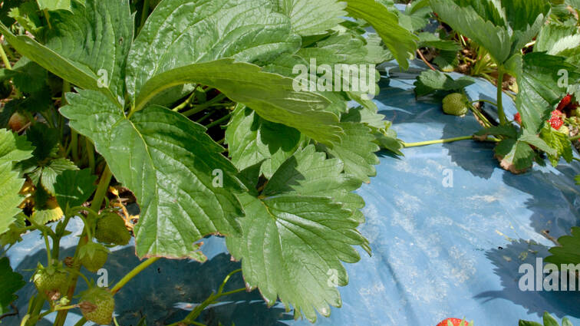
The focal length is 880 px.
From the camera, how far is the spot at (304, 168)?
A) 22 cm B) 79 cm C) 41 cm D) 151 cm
C
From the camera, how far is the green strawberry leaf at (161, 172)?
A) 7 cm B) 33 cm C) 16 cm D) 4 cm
B
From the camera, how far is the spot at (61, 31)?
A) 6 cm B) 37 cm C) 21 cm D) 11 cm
B
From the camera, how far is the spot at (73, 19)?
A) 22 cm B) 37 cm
B
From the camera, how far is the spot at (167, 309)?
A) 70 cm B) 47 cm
B
